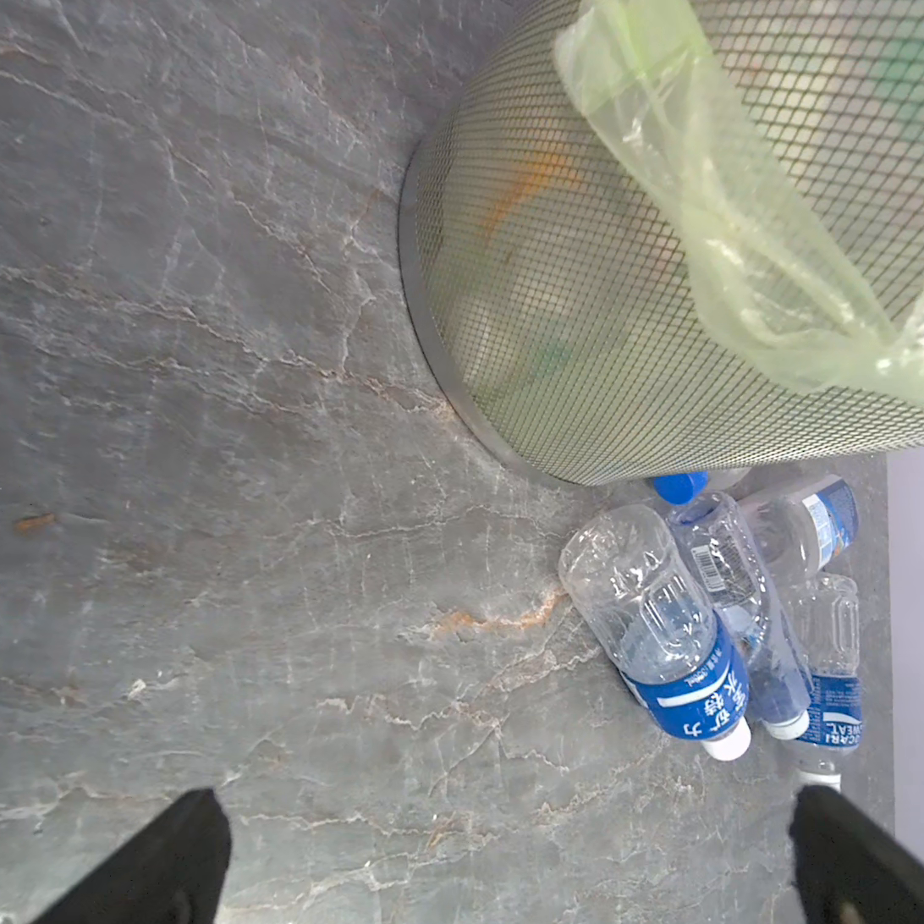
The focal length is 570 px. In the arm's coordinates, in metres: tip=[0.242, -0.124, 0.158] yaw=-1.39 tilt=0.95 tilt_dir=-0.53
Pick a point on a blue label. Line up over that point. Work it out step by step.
Blue label: at (698, 706)
Going straight down, the gripper lands at: (206, 723)
Gap right in the picture: about 0.232 m
Gap up in the picture: about -0.011 m (measured parallel to the ground, though from here the point appears above the landing spot)
Picture right, in the arm's axes = (cos(yaw), sin(yaw)) = (cos(-1.39), sin(-1.39)) = (0.180, -0.984)
Picture up, in the arm's axes = (-sin(yaw), cos(yaw)) = (0.984, 0.180)
Move = gap right * picture right + gap up * picture up = 0.232 * (0.180, -0.984) + (-0.011) * (0.984, 0.180) = (0.031, -0.230) m
Target = tip + move = (0.242, -0.124) + (0.031, -0.230) = (0.273, -0.354) m
Distance to move = sqrt(0.031^2 + (-0.230)^2) = 0.232 m
Already lined up (within 0.02 m)? 0.232 >= 0.02, so no
